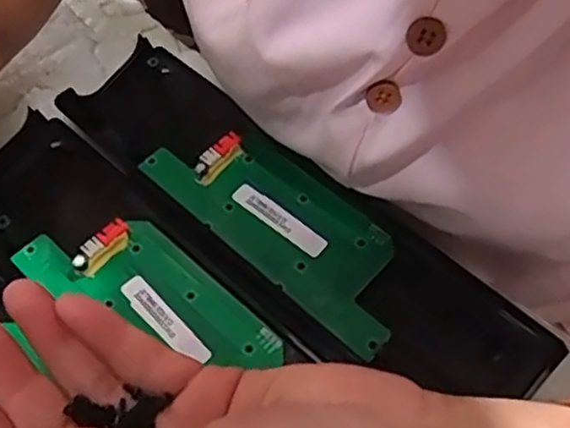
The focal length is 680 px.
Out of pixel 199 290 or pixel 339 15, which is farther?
pixel 199 290

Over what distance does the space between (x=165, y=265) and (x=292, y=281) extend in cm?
5.5

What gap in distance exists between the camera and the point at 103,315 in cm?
20.0

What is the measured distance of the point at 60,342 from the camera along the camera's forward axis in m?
0.198

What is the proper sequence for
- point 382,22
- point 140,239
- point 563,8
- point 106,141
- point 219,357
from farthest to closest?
point 106,141, point 140,239, point 219,357, point 382,22, point 563,8

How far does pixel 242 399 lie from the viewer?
0.673ft

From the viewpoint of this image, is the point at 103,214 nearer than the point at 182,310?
No

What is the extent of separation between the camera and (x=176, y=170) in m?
0.318

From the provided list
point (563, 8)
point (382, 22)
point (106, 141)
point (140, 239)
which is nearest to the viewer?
point (563, 8)

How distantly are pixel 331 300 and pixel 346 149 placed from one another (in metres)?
0.072

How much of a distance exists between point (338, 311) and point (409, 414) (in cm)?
9.8

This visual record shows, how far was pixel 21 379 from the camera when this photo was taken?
191 millimetres

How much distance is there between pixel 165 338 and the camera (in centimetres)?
27.2

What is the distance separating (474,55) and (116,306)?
17.0 cm

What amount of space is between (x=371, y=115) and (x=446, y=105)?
0.089 ft

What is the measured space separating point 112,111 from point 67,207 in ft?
0.274

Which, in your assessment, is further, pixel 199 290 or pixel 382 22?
pixel 199 290

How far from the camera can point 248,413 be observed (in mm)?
174

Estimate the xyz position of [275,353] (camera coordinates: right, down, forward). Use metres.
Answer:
(-0.004, 0.056, 0.269)

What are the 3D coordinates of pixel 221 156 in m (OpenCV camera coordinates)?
(-0.030, -0.027, 0.316)

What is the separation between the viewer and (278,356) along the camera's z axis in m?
0.268

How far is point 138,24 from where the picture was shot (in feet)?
1.266

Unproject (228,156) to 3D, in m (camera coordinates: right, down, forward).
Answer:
(-0.027, -0.027, 0.318)
